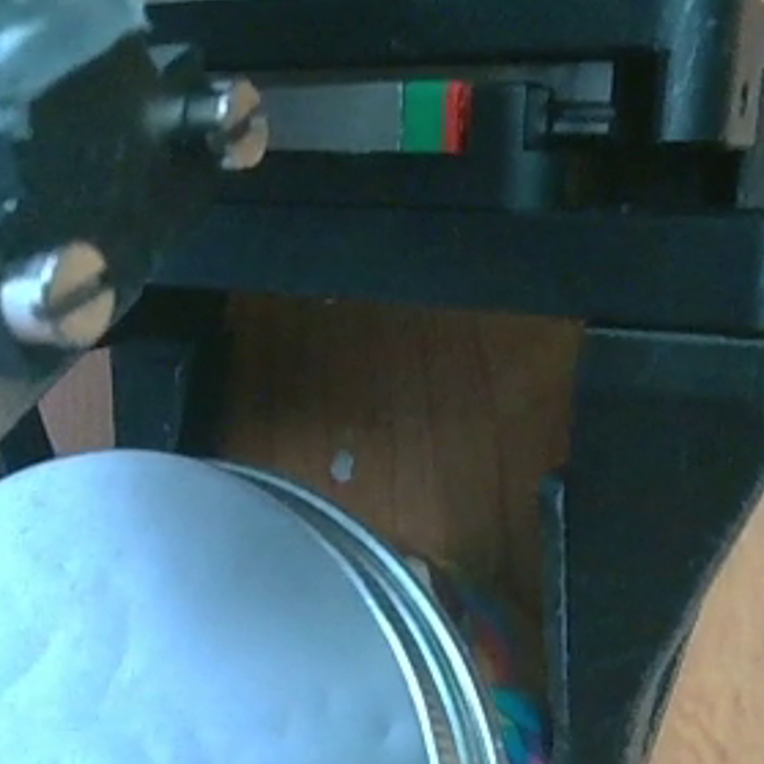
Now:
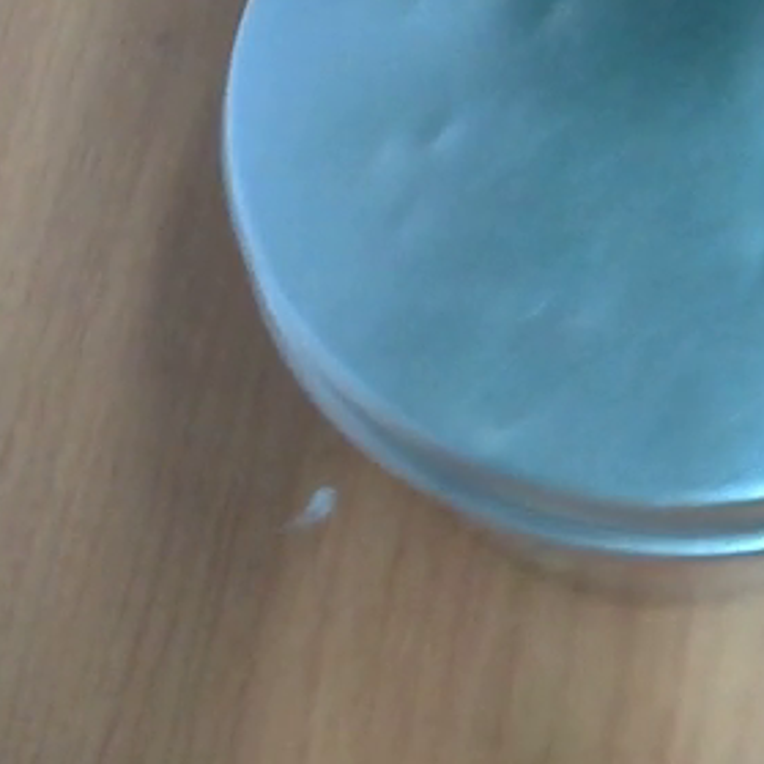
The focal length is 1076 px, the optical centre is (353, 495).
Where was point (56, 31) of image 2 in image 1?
out of view
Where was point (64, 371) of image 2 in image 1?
out of view
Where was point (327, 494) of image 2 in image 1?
out of view
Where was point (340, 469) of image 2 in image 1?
out of view
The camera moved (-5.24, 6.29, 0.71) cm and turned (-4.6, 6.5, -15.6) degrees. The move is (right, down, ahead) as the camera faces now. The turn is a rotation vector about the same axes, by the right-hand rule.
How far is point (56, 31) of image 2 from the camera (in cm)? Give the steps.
Same point in image 1: out of view, so can't triangulate
Depth by eye ≈ 19.0 cm
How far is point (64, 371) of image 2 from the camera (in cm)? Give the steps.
Same point in image 1: out of view, so can't triangulate
Depth by eye ≈ 17.5 cm
